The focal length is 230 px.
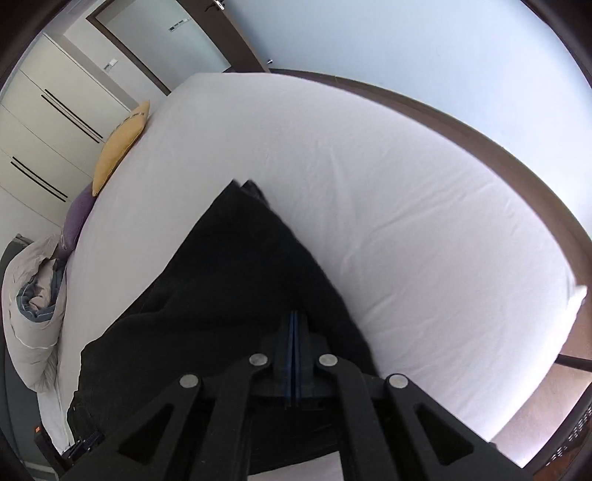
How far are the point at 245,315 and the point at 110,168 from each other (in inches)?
40.46

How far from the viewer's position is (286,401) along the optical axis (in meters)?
0.07

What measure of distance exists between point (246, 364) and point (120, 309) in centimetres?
32.7

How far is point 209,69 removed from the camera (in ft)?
7.81

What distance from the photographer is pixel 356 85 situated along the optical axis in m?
1.11

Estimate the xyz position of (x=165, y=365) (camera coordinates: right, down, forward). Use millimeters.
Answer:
(-105, 89, 148)

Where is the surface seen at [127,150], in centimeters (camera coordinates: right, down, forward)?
(-69.7, -44.5, 68.4)

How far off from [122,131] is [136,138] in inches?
3.93

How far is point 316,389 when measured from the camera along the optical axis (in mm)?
69

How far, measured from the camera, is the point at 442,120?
77.7cm

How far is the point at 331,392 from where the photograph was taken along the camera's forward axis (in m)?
0.07

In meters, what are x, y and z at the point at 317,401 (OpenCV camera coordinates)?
(0.008, 0.049, 0.066)

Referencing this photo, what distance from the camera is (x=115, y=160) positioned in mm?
682

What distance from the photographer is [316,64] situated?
1218 millimetres

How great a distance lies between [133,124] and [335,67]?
1.28 m

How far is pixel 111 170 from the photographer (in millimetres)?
699
